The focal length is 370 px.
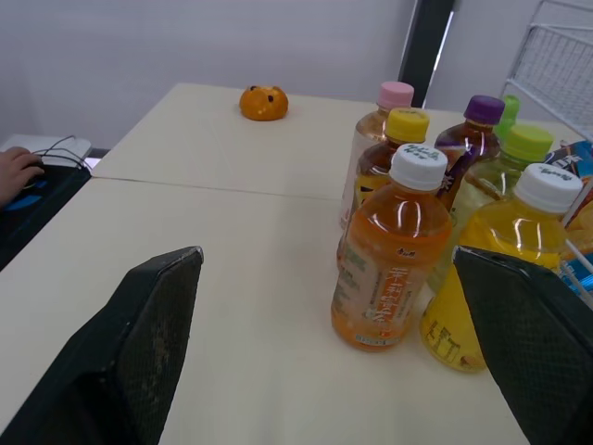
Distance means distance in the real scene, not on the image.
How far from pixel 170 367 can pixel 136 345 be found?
0.66 inches

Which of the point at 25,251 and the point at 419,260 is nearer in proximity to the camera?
the point at 419,260

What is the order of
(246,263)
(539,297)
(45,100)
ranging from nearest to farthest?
(539,297) → (246,263) → (45,100)

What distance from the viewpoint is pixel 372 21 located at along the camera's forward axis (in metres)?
0.81

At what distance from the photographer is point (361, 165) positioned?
0.28 metres

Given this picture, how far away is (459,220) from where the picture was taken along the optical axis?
0.29 meters

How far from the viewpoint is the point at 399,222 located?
0.704 ft

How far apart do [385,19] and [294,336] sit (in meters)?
0.78

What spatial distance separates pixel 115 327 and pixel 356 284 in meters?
0.20

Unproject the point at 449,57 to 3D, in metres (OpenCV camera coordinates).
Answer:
(0.355, -0.387, 0.845)

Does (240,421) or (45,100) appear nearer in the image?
(240,421)

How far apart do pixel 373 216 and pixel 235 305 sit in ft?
0.47

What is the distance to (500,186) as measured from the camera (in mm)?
263

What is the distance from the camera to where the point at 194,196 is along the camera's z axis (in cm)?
42.6

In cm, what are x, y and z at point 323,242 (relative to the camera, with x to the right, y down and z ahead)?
(2.7, 2.0, 37.7)

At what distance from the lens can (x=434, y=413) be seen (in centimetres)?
24.1

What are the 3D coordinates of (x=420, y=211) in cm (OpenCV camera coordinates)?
(7.2, -0.6, 21.4)

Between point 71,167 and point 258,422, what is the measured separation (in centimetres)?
74.9

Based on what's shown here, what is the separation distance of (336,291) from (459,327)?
0.285 feet

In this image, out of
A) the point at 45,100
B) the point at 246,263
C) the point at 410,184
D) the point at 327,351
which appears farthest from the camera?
the point at 45,100

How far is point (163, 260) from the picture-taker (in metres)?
0.09

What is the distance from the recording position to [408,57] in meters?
0.84
